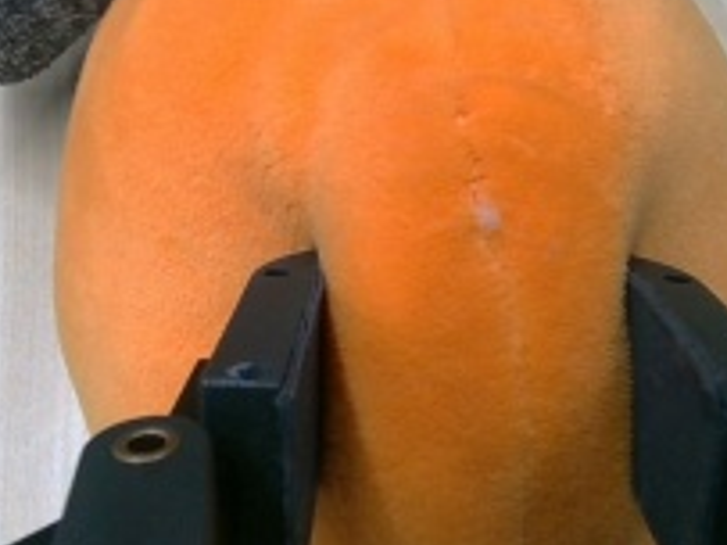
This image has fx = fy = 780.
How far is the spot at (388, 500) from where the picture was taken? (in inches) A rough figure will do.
About 3in.

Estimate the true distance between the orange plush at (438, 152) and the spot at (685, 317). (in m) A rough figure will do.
About 0.03m.

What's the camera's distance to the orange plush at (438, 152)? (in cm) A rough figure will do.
About 8cm.

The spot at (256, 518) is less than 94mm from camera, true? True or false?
True.

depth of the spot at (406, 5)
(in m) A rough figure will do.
About 0.09m.

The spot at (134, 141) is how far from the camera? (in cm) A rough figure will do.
About 10cm.

